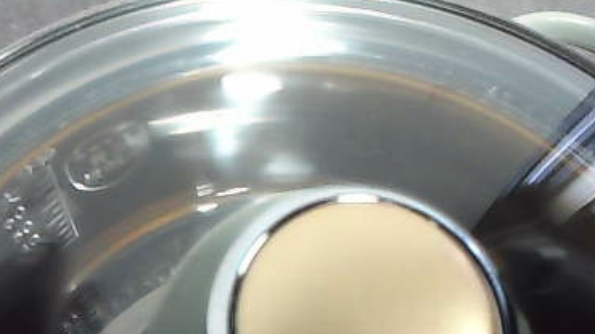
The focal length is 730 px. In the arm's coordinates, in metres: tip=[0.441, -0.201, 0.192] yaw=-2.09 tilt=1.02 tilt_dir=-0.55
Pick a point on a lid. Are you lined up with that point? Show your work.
Lid: pixel (145, 116)
Spot straight below the gripper: (288, 256)
Gap right in the picture ≈ -0.039 m
Gap up in the picture ≈ 0.065 m
Picture right, in the arm's axes = (cos(yaw), sin(yaw)) = (cos(-2.09), sin(-2.09)) = (-0.496, -0.868)
Picture up, in the arm's axes = (-sin(yaw), cos(yaw)) = (0.868, -0.496)
Move = gap right × picture right + gap up × picture up = -0.039 × (-0.496, -0.868) + 0.065 × (0.868, -0.496) = (0.076, 0.002) m
New position = tip + move = (0.441, -0.201) + (0.076, 0.002) = (0.517, -0.199) m
Distance to move = √(0.076² + 0.002²) = 0.076 m
Lined up (within 0.02 m)? 0.076 ≥ 0.02, so no
